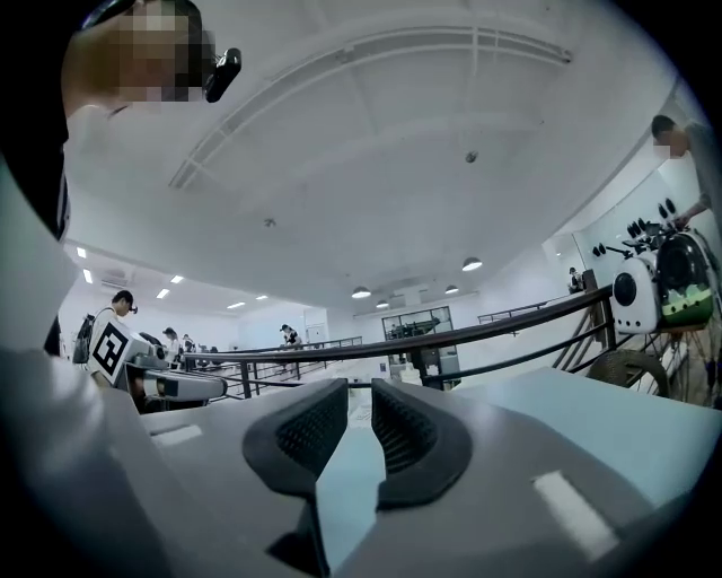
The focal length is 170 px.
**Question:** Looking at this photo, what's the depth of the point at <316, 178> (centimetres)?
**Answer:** Around 250.7 centimetres.

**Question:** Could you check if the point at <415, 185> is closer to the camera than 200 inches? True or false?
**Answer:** true

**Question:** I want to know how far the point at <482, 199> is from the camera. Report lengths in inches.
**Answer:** It's about 124.3 inches away.

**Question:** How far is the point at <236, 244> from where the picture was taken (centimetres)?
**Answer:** I'd say 294.7 centimetres.

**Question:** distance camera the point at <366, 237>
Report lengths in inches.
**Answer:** 168.7 inches, roughly.

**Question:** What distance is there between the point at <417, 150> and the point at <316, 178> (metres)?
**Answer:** My estimate is 1.732 metres.

